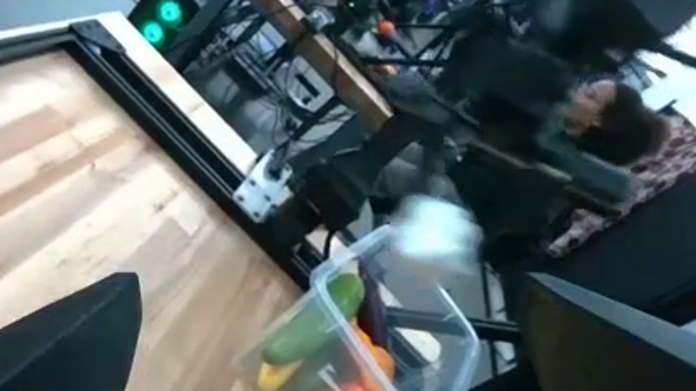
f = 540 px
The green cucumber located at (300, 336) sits 40.6 cm from the gripper's fingertips.
